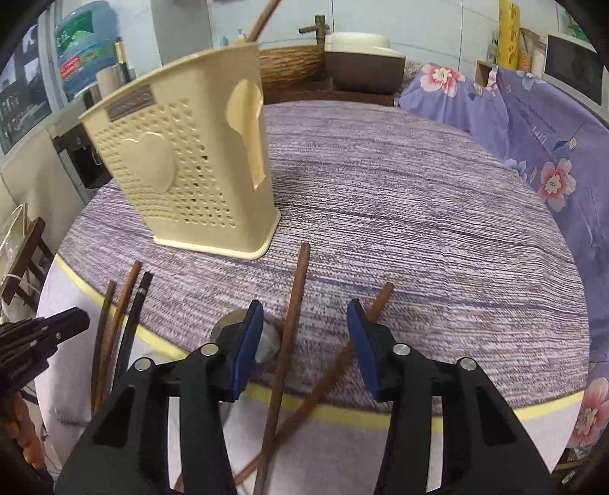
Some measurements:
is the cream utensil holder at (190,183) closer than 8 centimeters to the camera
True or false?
False
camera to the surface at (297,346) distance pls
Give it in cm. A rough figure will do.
14
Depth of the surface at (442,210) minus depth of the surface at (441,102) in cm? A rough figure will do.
-26
